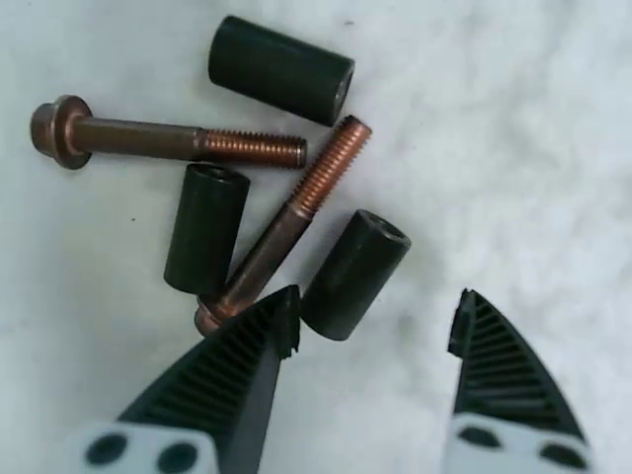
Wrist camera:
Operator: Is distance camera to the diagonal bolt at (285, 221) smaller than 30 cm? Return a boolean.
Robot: true
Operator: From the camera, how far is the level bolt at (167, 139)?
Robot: about 12.5 cm
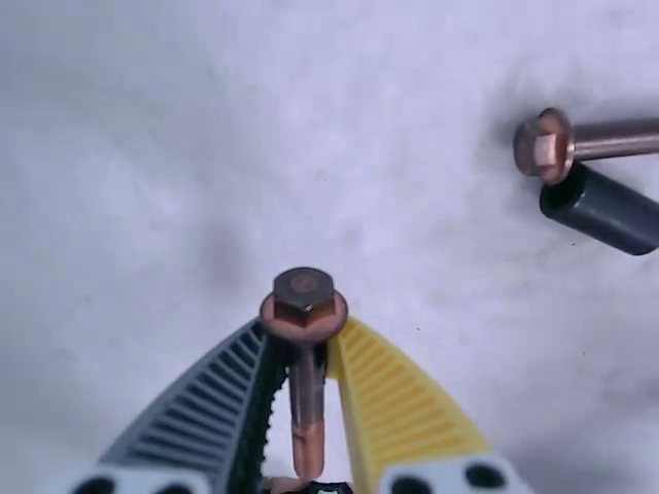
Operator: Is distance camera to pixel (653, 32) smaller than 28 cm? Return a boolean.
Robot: true
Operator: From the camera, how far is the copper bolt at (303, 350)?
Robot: about 11.2 cm
